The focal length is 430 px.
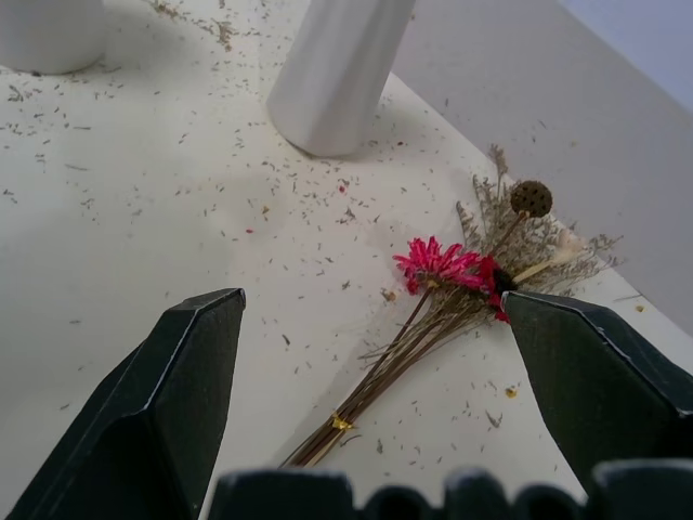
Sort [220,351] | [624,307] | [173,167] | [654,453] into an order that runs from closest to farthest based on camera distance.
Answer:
[654,453]
[220,351]
[173,167]
[624,307]

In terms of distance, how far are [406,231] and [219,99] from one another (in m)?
0.17

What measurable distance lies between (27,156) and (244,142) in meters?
0.13

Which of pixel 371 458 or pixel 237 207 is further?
pixel 237 207

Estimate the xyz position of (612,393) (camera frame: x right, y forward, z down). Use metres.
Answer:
(0.044, 0.068, 0.022)

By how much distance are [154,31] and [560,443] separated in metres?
0.36

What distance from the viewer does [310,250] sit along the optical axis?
28.5 centimetres

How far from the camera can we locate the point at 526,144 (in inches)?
17.60

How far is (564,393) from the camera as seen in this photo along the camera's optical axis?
0.265 ft

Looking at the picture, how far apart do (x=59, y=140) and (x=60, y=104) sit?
0.03 metres

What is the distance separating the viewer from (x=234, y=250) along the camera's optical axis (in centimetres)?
26.4

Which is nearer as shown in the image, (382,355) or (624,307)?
(382,355)

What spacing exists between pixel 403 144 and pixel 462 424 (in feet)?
0.76

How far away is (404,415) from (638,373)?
20.6 centimetres

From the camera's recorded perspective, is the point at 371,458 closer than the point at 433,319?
Yes

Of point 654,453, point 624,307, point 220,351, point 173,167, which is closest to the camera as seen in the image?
point 654,453

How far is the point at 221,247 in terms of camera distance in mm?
261

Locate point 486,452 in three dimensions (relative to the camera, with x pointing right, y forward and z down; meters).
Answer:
(0.090, 0.263, 0.120)

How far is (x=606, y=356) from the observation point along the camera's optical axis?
0.07 meters

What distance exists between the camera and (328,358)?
10.03 inches

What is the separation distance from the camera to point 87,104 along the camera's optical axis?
0.27m

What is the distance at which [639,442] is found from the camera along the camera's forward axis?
0.06 meters

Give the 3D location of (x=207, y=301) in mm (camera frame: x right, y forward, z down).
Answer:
(-28, 89, 9)
